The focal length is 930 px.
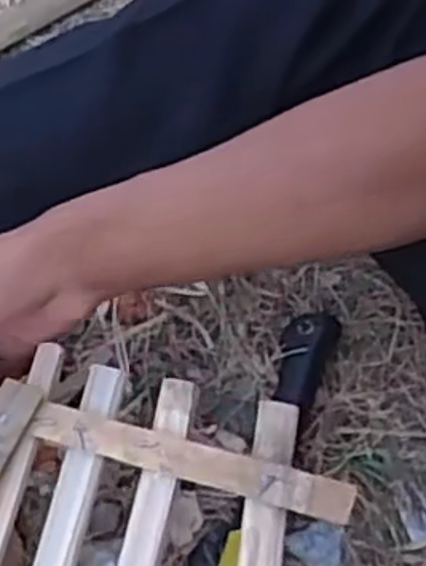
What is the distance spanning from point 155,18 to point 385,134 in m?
0.184

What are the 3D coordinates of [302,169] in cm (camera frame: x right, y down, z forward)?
(4.0, -5.1, 42.5)

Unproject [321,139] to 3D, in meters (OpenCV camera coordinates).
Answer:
(0.048, -0.064, 0.423)

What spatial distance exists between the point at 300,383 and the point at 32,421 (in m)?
0.169

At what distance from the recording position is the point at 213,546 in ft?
1.742

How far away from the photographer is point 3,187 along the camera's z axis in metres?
0.543

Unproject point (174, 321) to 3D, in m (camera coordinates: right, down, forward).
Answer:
(-0.025, 0.024, 0.589)

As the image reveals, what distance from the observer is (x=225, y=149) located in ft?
1.454

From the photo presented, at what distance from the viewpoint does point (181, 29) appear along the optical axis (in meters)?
0.527

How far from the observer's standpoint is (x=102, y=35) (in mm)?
546

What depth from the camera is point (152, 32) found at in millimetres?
532

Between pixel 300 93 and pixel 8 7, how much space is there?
12.33 inches

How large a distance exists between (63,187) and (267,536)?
0.751 feet

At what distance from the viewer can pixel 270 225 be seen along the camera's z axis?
0.439m

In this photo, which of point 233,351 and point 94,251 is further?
point 233,351

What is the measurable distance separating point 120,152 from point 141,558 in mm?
227

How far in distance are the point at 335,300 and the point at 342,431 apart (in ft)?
0.294

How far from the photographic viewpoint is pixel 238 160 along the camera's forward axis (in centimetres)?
43.7

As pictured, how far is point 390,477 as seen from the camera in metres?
0.547
